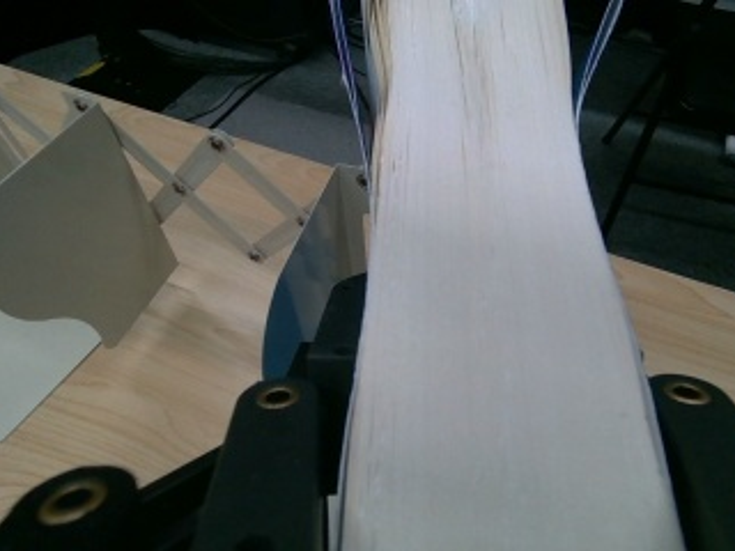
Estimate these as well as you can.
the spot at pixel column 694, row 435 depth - 6.2 centimetres
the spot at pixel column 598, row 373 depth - 6.8 centimetres
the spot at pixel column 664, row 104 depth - 95.4 centimetres
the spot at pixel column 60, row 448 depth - 31.3 centimetres
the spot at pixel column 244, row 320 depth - 36.3 centimetres
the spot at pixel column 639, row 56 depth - 176.9 centimetres
